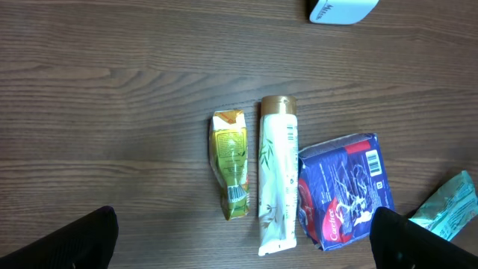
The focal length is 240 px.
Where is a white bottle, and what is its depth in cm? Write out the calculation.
Location: (278, 142)
Edges: (278, 96), (278, 250)
Span in pixels = 250 - 96 = 154 px
Real span: about 19.4 cm
Depth = focal length * real span / span in pixels = 240 * 19.4 / 154 = 30.2 cm
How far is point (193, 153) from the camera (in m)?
0.34
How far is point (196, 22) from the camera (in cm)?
34.8
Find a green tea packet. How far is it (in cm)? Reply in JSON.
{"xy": [449, 209], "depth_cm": 36.2}
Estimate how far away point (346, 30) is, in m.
0.39
